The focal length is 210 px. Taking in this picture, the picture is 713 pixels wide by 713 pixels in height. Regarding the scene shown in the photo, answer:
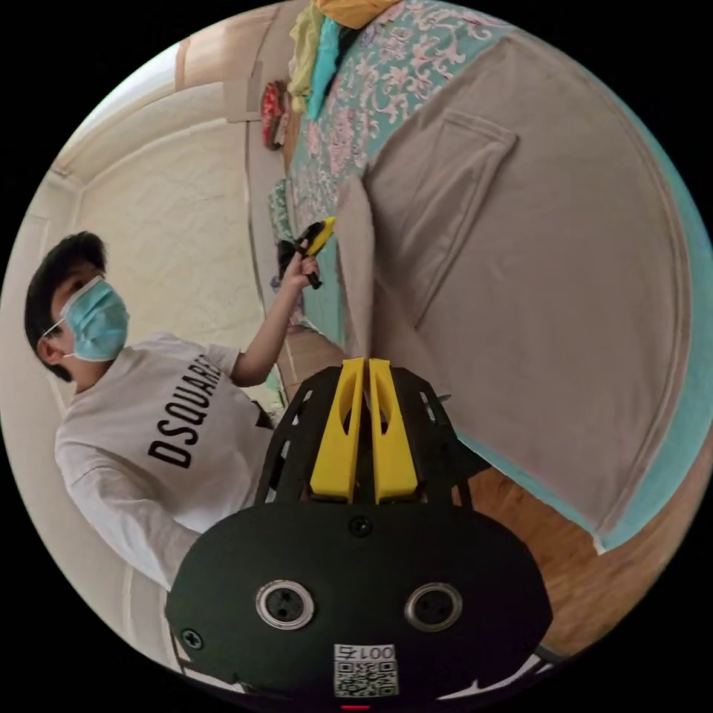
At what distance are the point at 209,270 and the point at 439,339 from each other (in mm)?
1856

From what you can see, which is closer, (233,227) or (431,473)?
(431,473)

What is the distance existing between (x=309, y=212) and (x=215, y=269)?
3.615ft

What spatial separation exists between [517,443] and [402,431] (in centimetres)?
18.5

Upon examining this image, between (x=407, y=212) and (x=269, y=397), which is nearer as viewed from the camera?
(x=407, y=212)

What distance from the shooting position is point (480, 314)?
189 millimetres

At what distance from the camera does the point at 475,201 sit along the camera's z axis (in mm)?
144

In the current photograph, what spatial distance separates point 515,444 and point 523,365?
0.283ft

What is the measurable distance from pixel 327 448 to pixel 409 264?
0.276 meters

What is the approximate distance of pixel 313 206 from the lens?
2.366ft

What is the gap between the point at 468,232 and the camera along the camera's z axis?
171 millimetres

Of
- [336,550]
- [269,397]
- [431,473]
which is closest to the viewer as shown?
[336,550]

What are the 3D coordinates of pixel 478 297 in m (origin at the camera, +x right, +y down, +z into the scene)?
(0.125, -0.068, 0.186)

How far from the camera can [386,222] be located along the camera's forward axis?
294 mm

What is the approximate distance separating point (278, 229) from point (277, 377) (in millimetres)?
1055

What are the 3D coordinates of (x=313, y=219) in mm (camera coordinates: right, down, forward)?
(-188, -625, 768)

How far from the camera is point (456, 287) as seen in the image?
0.691 feet

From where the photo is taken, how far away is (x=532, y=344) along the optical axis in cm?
14.1

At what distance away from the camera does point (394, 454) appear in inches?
2.72

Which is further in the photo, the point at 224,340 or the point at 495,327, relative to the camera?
the point at 224,340

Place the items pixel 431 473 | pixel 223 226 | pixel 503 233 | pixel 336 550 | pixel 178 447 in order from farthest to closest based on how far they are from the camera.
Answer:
pixel 223 226
pixel 178 447
pixel 503 233
pixel 431 473
pixel 336 550

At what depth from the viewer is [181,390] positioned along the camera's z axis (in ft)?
0.814

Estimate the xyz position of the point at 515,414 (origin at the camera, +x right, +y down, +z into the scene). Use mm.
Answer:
(159, 50, 170)
